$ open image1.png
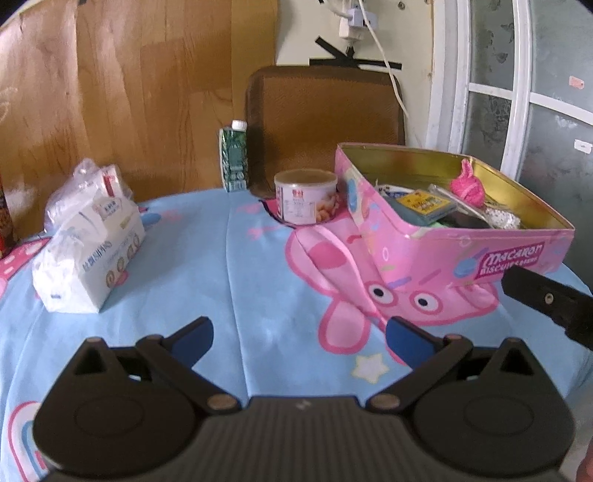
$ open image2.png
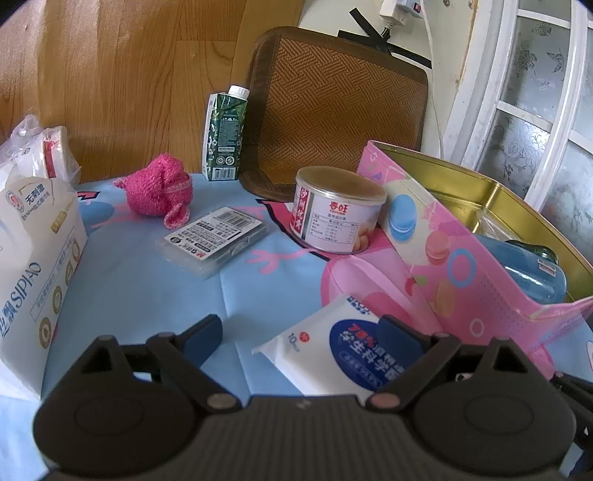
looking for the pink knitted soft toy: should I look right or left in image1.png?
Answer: right
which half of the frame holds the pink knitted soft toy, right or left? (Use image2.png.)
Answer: left
